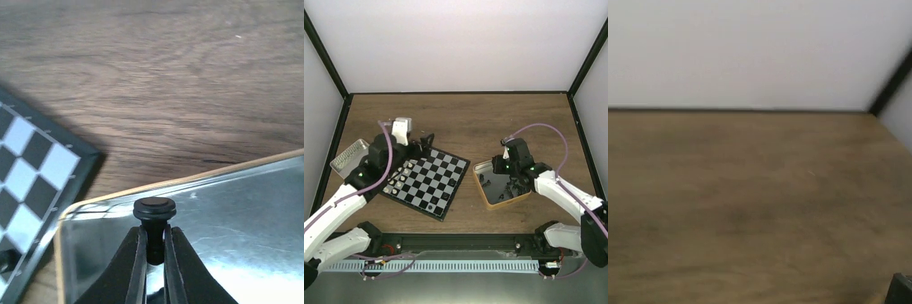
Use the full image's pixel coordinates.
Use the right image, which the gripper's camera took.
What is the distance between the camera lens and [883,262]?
20.83 inches

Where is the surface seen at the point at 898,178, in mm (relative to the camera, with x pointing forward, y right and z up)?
(718, 269, -52)

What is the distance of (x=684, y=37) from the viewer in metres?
0.566

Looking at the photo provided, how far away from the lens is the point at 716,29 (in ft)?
1.914

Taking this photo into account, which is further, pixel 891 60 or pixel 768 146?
pixel 891 60

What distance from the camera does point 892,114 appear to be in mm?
913

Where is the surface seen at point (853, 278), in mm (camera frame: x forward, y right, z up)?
(484, 126, -172)

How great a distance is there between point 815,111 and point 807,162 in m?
0.236

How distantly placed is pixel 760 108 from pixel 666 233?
40.4 centimetres

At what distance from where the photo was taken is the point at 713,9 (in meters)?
0.558

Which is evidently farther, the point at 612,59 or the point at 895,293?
the point at 612,59

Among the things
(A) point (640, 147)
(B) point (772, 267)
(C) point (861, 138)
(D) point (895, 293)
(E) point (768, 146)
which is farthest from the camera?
(C) point (861, 138)

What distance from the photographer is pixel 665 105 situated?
2.101 ft

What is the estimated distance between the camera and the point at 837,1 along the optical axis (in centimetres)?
65.9

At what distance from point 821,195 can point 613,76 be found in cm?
39.2

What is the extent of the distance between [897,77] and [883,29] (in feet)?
0.500

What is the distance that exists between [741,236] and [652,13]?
13.75 inches

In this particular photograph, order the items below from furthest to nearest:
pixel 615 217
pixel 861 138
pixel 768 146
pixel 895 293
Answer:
pixel 861 138 → pixel 768 146 → pixel 615 217 → pixel 895 293

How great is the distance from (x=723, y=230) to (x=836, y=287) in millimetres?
166

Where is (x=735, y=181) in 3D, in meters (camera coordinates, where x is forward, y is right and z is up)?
(0.541, -0.039, -0.046)

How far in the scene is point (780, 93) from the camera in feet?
2.479

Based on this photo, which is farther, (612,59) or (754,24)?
(754,24)

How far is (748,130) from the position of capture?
657mm
